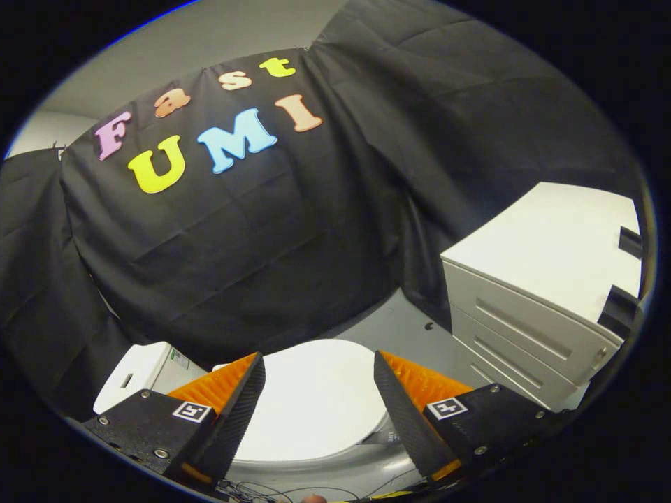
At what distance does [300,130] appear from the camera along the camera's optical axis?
103.8cm

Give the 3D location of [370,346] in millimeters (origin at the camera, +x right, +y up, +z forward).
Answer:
(171, -508, 986)

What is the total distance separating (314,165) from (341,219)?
1.126 ft

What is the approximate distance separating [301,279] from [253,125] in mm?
963

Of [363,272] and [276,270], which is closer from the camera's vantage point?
[276,270]

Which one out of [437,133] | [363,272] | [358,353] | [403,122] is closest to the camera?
[358,353]

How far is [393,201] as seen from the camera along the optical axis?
3.775 feet

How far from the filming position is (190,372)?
0.404 metres

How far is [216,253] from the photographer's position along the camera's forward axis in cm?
98.7

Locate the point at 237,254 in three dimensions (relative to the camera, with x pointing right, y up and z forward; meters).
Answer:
(-0.462, -0.014, 1.020)

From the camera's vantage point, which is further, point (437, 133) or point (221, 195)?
point (221, 195)

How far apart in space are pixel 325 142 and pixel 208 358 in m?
1.486

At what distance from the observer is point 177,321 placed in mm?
924

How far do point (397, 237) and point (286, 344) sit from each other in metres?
0.914

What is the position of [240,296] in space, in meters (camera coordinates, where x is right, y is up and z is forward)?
(-0.465, -0.253, 1.040)

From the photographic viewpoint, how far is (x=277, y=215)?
1.058 meters

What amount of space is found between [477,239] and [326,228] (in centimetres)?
85.2

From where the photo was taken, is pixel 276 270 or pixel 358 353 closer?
pixel 358 353

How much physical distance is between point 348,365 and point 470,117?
96.9cm

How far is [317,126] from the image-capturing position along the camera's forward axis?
106.1 centimetres

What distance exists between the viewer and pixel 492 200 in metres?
0.722

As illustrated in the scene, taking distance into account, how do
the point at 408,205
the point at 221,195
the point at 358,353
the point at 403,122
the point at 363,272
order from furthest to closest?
the point at 363,272 > the point at 408,205 > the point at 221,195 > the point at 403,122 > the point at 358,353

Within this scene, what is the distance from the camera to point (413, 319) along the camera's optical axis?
3.355 feet
